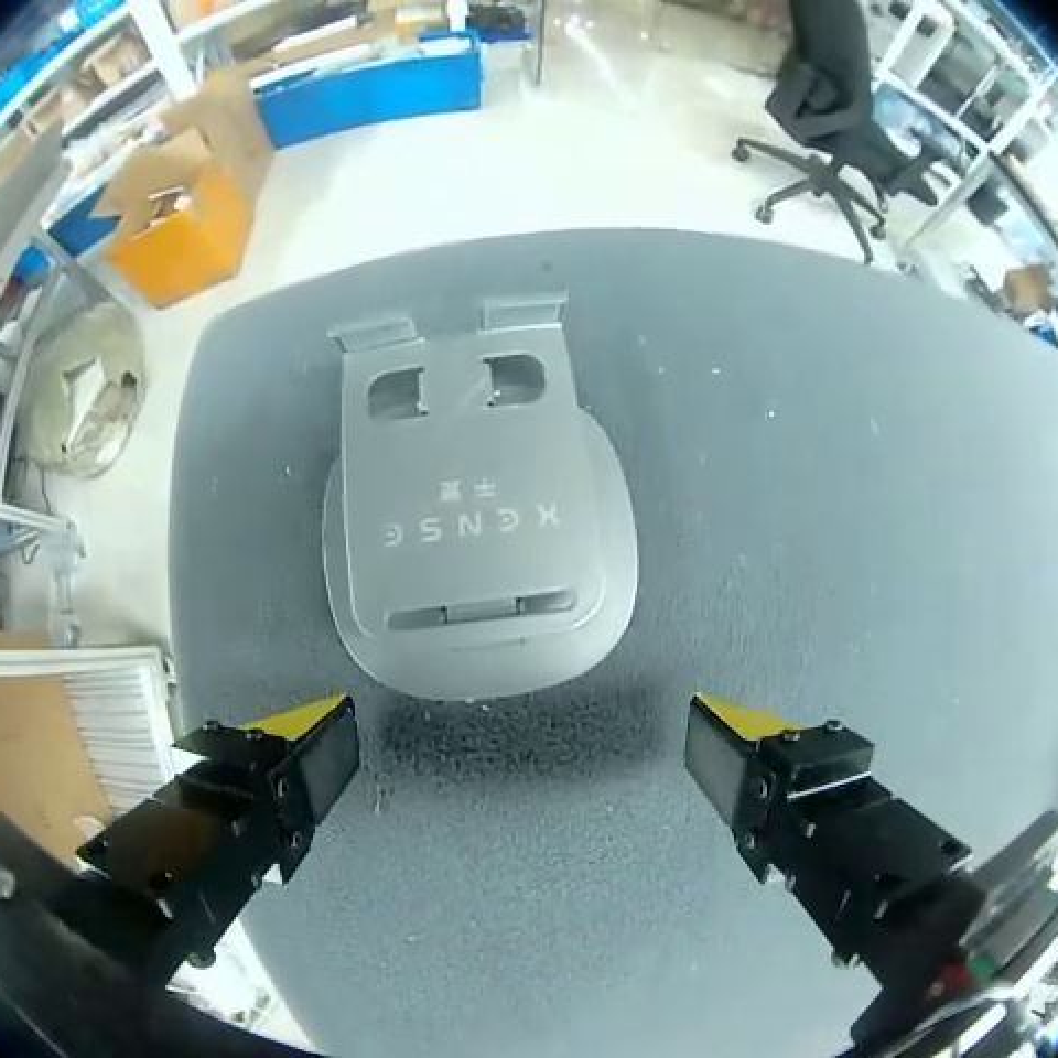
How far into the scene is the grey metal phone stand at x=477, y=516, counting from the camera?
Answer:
about 4.2 inches
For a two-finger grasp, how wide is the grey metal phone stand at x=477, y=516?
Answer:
about 3.5 inches
